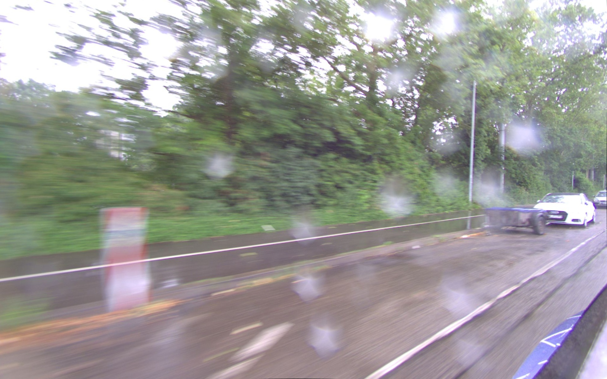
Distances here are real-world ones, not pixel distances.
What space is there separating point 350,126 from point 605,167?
2574 inches

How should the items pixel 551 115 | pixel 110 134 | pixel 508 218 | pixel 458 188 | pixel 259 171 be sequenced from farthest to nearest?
pixel 551 115 > pixel 458 188 > pixel 508 218 > pixel 259 171 > pixel 110 134

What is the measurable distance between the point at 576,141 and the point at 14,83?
41354mm

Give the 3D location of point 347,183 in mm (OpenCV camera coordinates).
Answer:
(1850, -72, 12177)

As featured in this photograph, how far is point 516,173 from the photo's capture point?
26.1m

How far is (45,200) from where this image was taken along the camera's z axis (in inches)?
238

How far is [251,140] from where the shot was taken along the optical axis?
9568 millimetres

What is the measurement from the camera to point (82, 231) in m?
6.35

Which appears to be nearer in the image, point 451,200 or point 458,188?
point 451,200

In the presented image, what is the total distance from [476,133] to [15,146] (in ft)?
78.8

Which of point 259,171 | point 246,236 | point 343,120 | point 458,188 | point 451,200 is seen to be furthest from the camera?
point 458,188

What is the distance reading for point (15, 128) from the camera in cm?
656

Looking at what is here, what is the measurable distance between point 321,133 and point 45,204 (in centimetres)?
778

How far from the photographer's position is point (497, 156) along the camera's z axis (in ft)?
84.9

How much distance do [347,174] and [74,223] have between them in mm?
8637

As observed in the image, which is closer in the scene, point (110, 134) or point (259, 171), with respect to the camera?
point (110, 134)

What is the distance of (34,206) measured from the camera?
6012mm

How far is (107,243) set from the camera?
6.45m

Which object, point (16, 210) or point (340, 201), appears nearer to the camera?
point (16, 210)

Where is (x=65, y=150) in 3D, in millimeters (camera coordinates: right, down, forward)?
(-5031, -735, 6742)

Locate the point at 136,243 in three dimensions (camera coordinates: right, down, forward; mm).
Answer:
(-3496, 1175, 6712)

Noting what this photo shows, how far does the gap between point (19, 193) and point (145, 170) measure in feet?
10.4

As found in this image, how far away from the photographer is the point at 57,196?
245 inches
